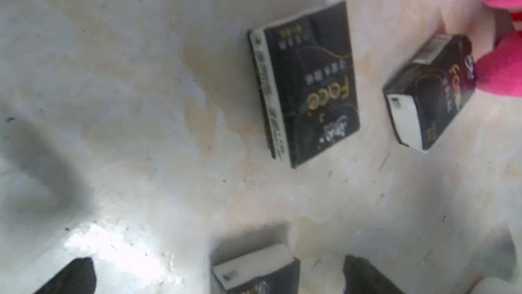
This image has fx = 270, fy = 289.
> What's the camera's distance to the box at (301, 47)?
115 millimetres from the camera.
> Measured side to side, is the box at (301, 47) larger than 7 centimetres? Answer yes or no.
No.
